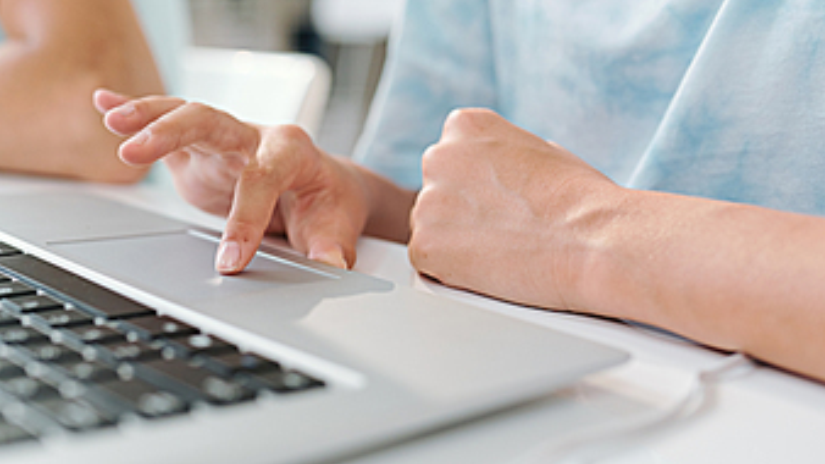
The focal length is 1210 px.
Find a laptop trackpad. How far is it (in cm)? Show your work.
Pixel: (198, 267)
Edges: (47, 247), (389, 286)
Apparent size = √((389 - 47)² + (286 - 247)²) = 344 px
Real size ≈ 9.5 cm
Depth = focal length × real size / apparent size = 1210 × 9.5 / 344 = 33.4 cm
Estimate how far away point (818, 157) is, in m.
0.399
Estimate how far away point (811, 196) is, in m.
0.402
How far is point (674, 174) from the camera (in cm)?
43.9
